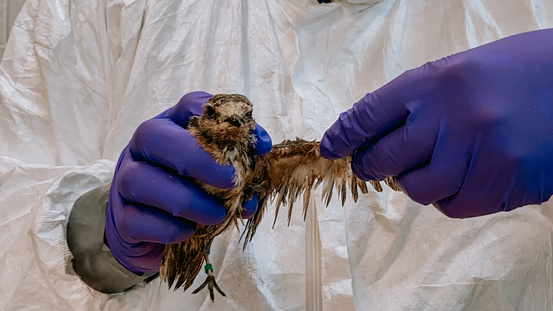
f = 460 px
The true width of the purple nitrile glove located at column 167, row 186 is ten centimetres.
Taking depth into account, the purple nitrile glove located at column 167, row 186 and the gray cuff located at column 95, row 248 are ten centimetres apart.
